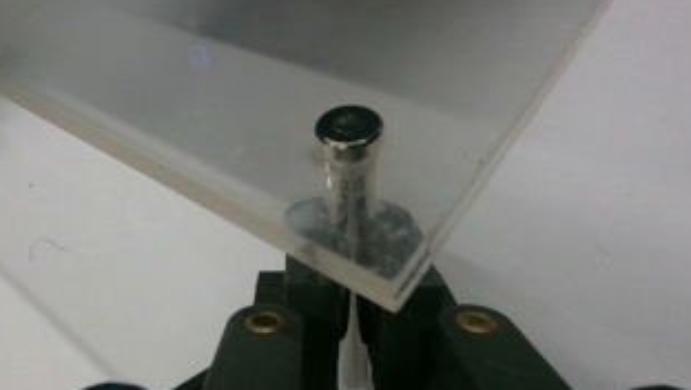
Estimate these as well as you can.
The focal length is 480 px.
1. Compute the depth of the spot at <145, 136> in camera coordinates. (in mm)
165
2. the camera and the panel @ <169, 74> less than 400 millimeters apart? Write 1 for yes and 0 for no.
1
3. What is the Euclidean distance between the panel @ <169, 74> and the spot at <616, 98> in mm?
151
4. what is distance of the spot at <616, 98> to the camera
(in mm)
144
5. Of the two, the spot at <89, 111> and the spot at <450, 242>, which one is farther back?
spot at <89, 111>
6. How far back from the lens is the spot at <543, 18> in mm?
163
7. distance from camera to the spot at <362, 38> in mm?
174
